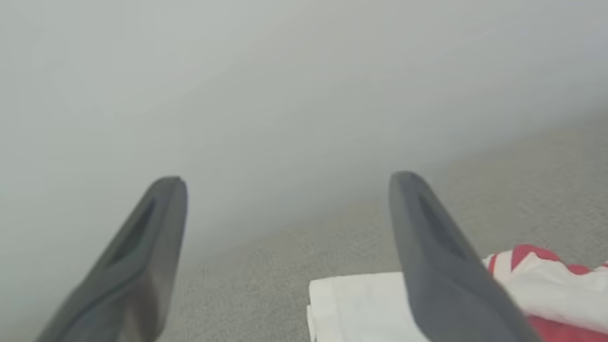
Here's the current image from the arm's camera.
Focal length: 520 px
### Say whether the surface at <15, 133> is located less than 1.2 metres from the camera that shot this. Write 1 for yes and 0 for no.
1

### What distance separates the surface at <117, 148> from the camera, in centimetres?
Its depth is about 54 centimetres.

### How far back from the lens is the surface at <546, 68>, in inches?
25 inches from the camera.

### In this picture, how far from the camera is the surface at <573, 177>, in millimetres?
Looks like 405 millimetres.

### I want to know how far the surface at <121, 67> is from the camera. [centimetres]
That's 50 centimetres.

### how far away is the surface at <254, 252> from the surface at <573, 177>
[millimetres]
That's roughly 265 millimetres.

